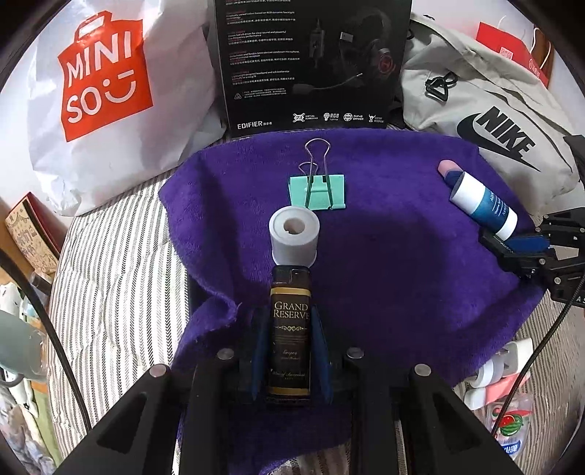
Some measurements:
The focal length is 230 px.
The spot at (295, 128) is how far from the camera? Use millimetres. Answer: 239 millimetres or so.
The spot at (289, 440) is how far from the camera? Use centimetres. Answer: About 8.9 centimetres from the camera.
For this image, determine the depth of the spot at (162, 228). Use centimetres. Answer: 17.0 centimetres.
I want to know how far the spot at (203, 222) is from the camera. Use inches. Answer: Roughly 5.1 inches.
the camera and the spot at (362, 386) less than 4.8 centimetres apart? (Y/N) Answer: N
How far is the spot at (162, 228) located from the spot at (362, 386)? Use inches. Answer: Looks like 7.2 inches.
